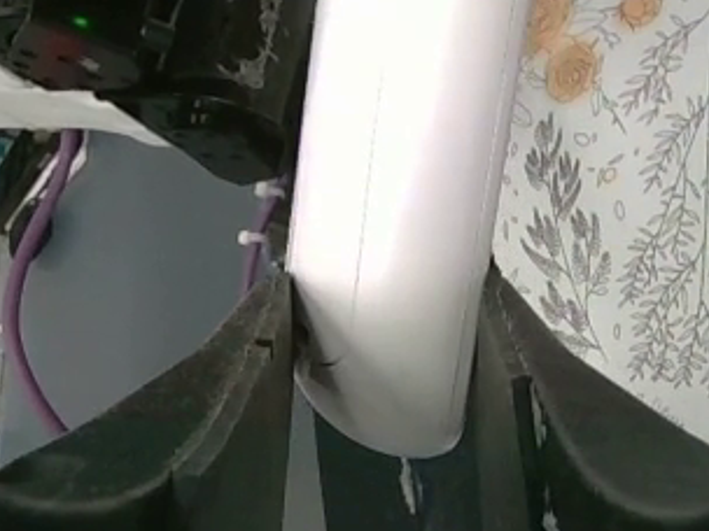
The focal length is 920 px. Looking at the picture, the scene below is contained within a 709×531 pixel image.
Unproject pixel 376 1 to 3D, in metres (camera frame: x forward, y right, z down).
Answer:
(0.127, 0.003, -0.037)

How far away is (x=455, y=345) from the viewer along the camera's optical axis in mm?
111

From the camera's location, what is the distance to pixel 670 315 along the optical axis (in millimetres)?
319

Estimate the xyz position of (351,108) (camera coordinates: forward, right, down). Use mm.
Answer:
(131, 0, -23)

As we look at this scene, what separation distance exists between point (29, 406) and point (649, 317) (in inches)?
21.10

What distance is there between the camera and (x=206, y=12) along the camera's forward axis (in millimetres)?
353

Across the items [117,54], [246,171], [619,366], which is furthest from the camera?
[246,171]

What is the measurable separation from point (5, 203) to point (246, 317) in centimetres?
79.9

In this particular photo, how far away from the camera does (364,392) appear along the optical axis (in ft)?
0.44

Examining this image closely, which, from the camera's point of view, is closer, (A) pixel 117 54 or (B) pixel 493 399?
(B) pixel 493 399

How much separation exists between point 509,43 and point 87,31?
0.698 ft

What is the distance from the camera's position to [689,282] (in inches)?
12.47

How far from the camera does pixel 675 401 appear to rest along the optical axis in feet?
1.02

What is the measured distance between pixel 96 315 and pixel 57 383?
6.3 cm

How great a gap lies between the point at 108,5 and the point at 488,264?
0.704ft

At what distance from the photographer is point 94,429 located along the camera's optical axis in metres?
0.08

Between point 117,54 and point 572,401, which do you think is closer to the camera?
point 572,401

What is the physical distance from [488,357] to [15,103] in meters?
0.35

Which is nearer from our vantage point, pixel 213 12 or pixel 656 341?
pixel 656 341

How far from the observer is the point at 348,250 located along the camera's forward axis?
13.2 centimetres

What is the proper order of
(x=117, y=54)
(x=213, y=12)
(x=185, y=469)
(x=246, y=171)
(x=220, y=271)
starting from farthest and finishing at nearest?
(x=220, y=271), (x=246, y=171), (x=213, y=12), (x=117, y=54), (x=185, y=469)

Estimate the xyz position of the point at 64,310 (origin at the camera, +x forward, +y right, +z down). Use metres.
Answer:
(0.722, -0.223, 0.034)

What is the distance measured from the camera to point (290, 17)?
1.214ft
